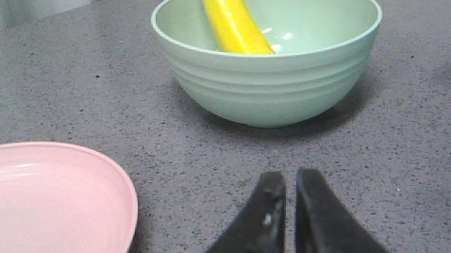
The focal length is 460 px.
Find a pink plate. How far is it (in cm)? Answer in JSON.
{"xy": [63, 202], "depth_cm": 31.8}
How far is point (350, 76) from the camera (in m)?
0.383
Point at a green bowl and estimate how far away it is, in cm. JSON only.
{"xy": [319, 25], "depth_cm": 48.4}
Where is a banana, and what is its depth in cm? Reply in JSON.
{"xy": [237, 32], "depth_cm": 43.3}
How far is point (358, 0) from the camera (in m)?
0.443
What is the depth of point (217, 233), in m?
0.304
